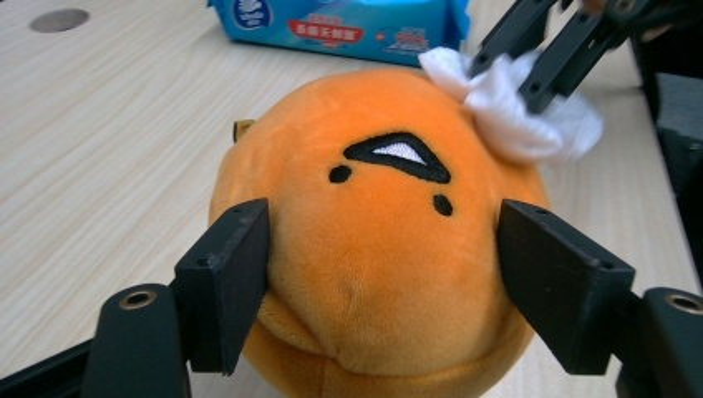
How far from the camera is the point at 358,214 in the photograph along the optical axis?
0.09 m

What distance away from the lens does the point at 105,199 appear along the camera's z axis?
0.21 m

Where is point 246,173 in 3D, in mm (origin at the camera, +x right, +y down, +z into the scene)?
(-29, -7, 101)

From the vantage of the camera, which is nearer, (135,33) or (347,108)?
(347,108)

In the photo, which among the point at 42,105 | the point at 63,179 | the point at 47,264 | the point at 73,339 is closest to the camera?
the point at 73,339

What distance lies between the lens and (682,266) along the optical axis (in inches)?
7.41

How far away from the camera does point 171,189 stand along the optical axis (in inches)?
8.39

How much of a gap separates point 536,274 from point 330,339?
0.05 metres

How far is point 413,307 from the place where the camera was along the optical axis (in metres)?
0.08

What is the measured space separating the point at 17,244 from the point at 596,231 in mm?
313

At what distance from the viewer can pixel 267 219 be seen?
0.09 meters

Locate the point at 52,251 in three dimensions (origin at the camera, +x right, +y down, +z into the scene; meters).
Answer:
(-0.156, 0.027, 0.186)

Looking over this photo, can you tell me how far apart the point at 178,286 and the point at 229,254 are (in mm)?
10

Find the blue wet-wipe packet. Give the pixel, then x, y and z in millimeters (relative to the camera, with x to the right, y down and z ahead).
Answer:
(349, 20), at (-2, -137, 275)

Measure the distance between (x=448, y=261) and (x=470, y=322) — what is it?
0.01m

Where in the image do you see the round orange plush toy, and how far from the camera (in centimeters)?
(373,241), 8.2 centimeters

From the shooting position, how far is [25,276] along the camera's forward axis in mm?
177

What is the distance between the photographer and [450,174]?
0.09 m

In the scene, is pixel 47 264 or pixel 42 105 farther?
pixel 42 105
